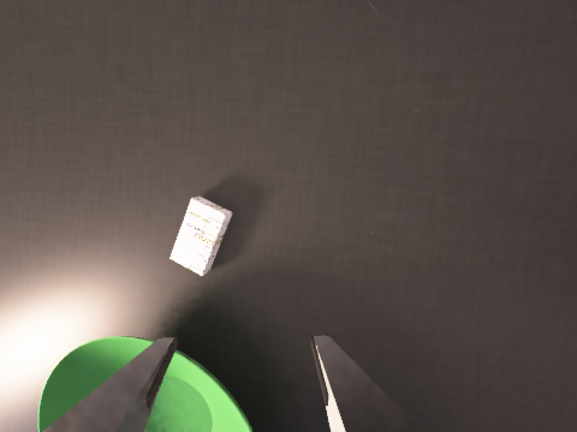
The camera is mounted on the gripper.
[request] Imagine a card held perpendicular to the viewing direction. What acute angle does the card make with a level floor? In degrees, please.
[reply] 14
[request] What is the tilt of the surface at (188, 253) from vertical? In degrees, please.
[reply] 90
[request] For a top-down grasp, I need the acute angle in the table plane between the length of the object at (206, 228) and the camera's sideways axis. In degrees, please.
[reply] 66
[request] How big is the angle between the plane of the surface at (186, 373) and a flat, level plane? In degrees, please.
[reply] 31
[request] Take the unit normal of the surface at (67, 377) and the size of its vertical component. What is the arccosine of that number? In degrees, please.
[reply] 47
